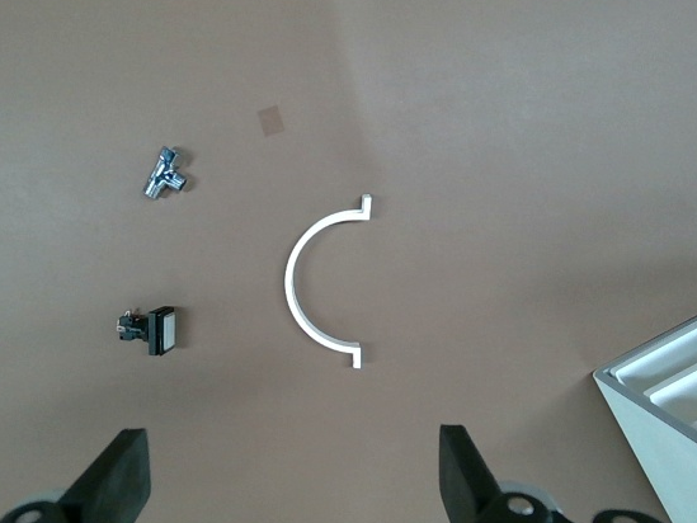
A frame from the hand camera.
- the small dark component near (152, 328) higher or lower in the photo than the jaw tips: higher
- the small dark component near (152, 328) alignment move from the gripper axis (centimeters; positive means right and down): (-18.6, 5.8)
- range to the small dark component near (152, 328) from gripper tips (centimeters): 42.7
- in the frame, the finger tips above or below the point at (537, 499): above
